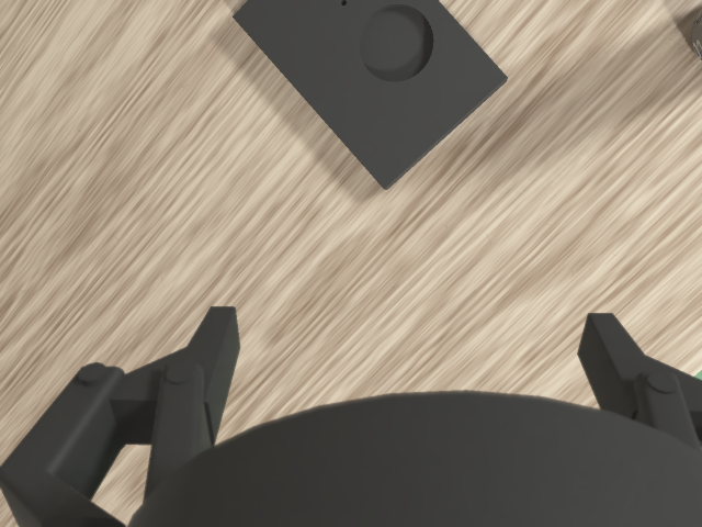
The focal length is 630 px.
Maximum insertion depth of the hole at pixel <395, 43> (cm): 0.6 centimeters
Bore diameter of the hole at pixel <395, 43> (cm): 5.5 centimeters
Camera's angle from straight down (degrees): 13 deg
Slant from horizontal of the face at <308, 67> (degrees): 0 deg
